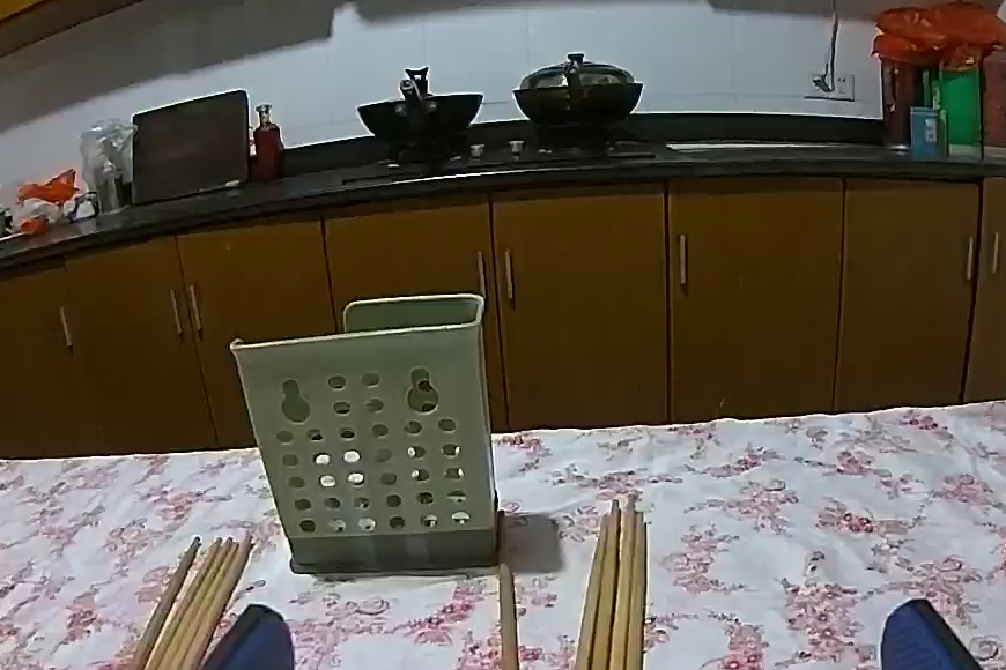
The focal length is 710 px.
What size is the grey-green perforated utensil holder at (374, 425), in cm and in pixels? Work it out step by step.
Real size ≈ 15.9 cm
Edge pixels: (356, 301), (373, 572)
Size in the image = √((373 − 356)² + (572 − 301)²) = 272 px
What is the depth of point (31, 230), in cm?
171.6
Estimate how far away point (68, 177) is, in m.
1.814
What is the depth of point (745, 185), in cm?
149.7
